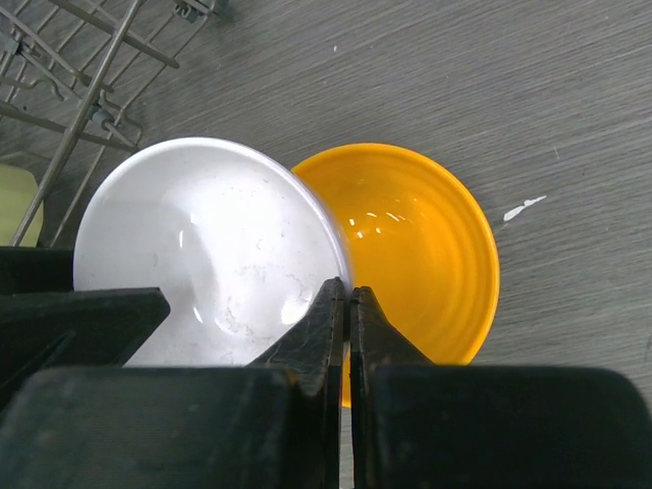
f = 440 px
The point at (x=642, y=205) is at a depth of 0.229 metres.
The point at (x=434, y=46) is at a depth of 0.277 metres.
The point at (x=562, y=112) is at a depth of 0.247 metres.
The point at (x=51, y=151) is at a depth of 0.403 metres.
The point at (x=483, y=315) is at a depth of 0.195 metres.
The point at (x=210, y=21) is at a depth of 0.344 metres.
